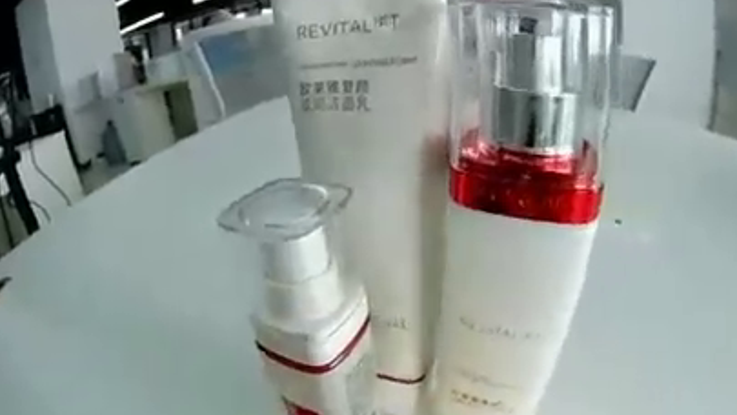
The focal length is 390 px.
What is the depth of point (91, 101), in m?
3.384
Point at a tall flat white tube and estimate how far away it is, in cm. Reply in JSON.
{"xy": [361, 144], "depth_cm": 10.1}
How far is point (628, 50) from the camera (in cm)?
167.0
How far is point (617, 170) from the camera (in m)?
0.380
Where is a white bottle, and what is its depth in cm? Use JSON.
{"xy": [517, 235], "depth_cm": 8.0}
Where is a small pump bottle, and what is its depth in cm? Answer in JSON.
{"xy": [310, 328], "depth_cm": 9.1}
